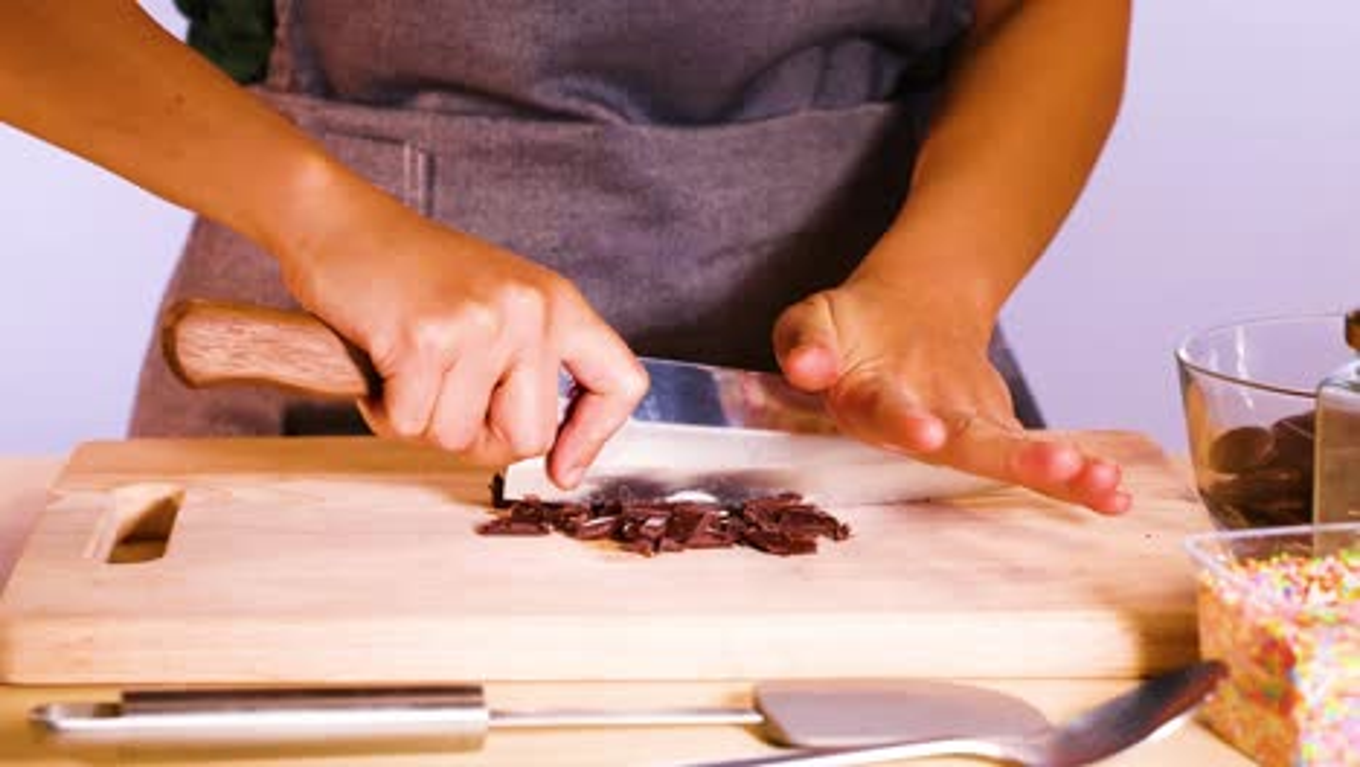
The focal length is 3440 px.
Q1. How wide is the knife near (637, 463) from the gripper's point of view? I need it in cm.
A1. 5.5 centimetres

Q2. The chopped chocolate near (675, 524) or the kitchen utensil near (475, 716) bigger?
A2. the kitchen utensil

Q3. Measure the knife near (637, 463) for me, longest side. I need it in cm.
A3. 30.2 centimetres

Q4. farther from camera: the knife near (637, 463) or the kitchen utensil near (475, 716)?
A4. the knife

